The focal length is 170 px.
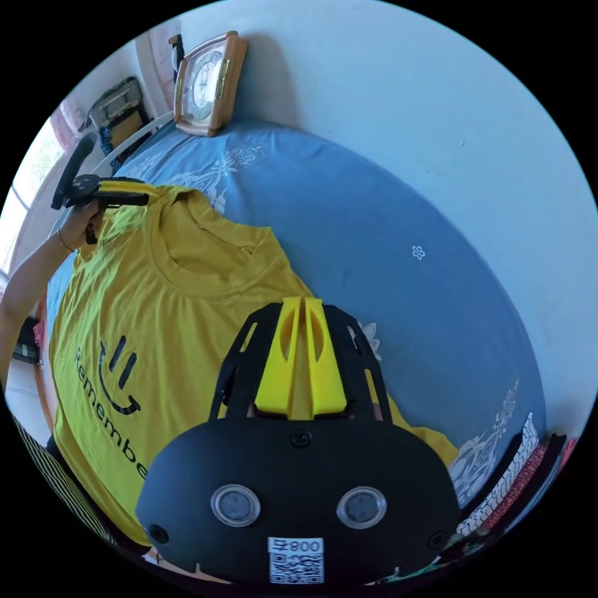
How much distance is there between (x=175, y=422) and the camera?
7.07 inches

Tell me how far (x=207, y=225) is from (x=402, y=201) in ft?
1.193

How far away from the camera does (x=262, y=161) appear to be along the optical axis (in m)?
0.300

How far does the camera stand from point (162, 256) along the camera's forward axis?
0.234 meters

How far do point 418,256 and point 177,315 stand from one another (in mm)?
384

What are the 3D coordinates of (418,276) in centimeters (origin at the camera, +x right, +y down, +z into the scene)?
(18.7, -4.3, 23.3)

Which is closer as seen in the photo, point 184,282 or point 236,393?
point 236,393

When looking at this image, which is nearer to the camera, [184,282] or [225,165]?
[184,282]

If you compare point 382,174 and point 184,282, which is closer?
point 184,282

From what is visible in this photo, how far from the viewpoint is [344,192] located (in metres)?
0.272

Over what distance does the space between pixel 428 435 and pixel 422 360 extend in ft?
0.365

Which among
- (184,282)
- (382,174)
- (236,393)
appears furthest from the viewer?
(382,174)

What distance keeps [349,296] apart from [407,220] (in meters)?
0.195

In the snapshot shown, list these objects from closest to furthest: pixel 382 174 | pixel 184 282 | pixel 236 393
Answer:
pixel 236 393
pixel 184 282
pixel 382 174

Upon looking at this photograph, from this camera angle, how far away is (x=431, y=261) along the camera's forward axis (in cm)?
24.0

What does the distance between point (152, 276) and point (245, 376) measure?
0.937 ft

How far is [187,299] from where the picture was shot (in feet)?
0.718

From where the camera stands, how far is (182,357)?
0.202m

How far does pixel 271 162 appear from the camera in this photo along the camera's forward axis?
0.299m

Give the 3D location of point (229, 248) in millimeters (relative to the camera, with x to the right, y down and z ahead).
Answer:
(-101, -81, 233)

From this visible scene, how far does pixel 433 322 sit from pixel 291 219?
0.888 feet

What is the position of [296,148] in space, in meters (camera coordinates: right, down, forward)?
(-0.005, -0.368, 0.315)

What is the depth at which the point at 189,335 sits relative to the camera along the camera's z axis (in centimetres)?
20.9
